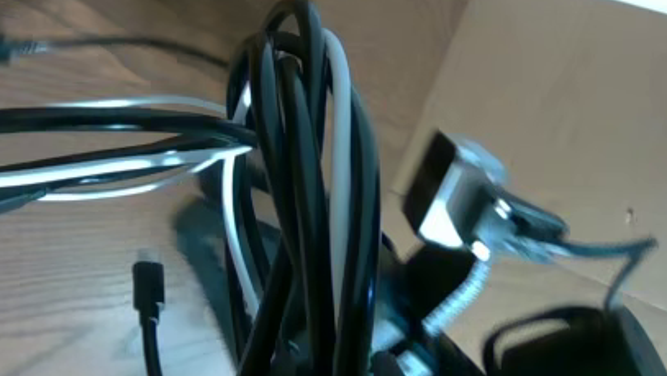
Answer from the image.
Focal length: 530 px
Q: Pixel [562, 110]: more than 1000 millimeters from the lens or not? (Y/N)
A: N.
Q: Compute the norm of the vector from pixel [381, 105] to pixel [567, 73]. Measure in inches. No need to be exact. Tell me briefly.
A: Pixel [567, 73] lies at a distance from pixel [381, 105] of about 13 inches.
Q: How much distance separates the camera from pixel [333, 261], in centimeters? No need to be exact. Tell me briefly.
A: The camera sees pixel [333, 261] at a depth of 13 centimeters.
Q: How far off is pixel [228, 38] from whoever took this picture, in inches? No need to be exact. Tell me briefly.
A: Looking through the camera, pixel [228, 38] is about 15 inches away.
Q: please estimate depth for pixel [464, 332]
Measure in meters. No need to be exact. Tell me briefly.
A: Pixel [464, 332] lies at roughly 0.89 meters from the camera.
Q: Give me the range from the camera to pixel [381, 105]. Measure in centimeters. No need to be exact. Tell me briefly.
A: Measured from the camera, pixel [381, 105] is 73 centimeters away.
